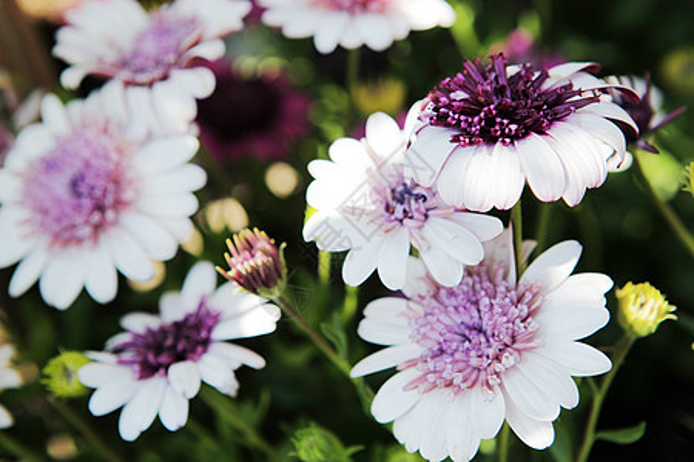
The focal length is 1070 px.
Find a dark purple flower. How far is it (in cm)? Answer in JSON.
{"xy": [250, 114], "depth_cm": 36.9}
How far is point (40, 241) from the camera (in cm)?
28.4
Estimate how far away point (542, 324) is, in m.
0.224
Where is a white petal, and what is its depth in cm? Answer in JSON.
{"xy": [577, 358], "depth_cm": 21.5}
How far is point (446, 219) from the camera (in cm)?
22.9
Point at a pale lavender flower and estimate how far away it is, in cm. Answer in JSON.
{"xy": [176, 353], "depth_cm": 24.9}
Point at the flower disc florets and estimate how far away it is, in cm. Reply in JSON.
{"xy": [501, 102], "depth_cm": 22.3}
